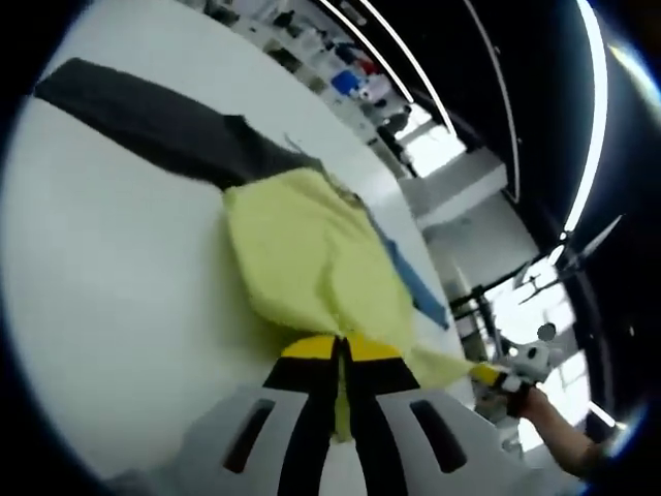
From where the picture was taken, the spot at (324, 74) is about 178 cm away.
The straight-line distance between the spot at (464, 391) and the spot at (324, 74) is 259 cm.
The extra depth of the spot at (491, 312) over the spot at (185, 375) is 64 cm.
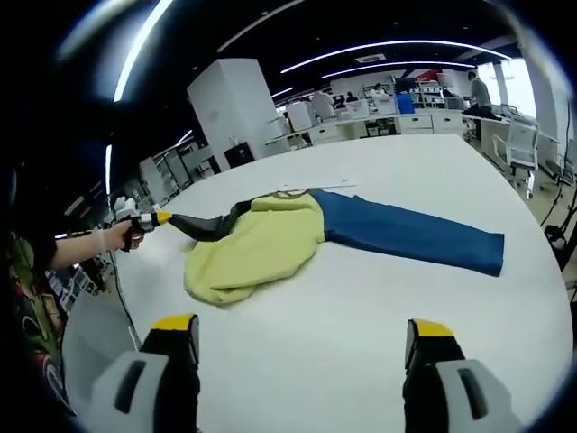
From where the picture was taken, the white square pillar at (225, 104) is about 242 cm away.
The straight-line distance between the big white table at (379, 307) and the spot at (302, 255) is 14 cm.
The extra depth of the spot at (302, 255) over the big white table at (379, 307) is 10 cm.
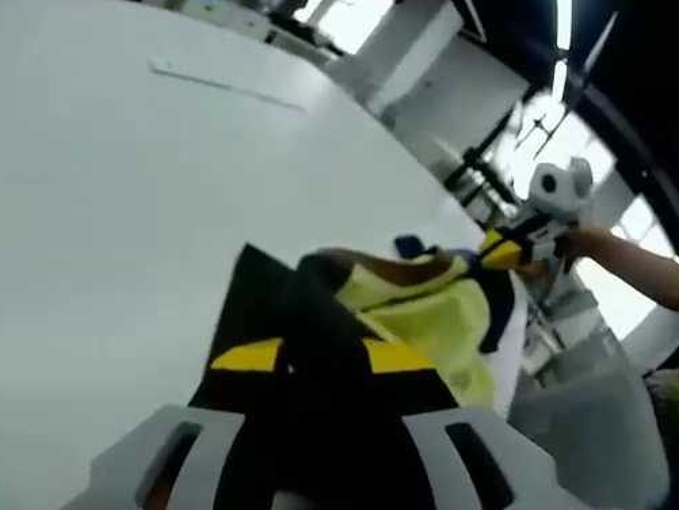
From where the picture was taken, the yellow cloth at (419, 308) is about 20 cm away.
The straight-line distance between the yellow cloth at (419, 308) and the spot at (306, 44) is 274 cm.
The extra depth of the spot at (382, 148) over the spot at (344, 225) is 36 cm.
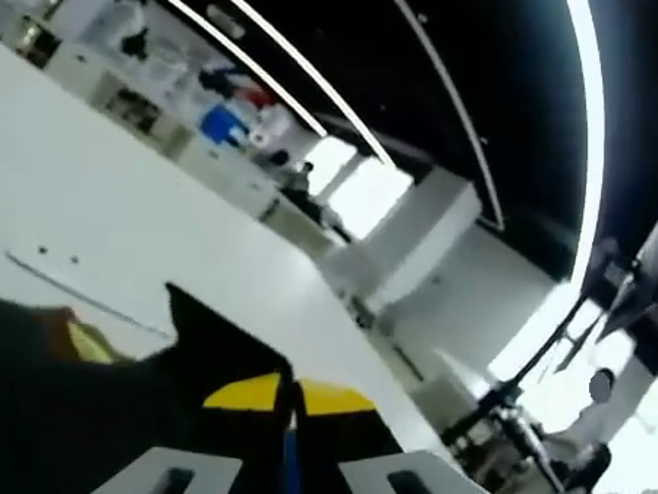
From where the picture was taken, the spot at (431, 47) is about 227 cm away.
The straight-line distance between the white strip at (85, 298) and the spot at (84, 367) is 8 cm.
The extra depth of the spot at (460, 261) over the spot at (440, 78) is 209 cm.
